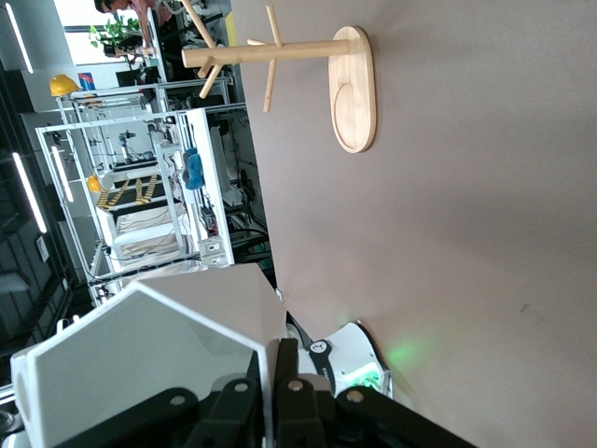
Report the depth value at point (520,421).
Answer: 50 cm
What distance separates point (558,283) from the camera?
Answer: 40 cm
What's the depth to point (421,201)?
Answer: 58 cm
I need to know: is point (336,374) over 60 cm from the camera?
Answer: yes
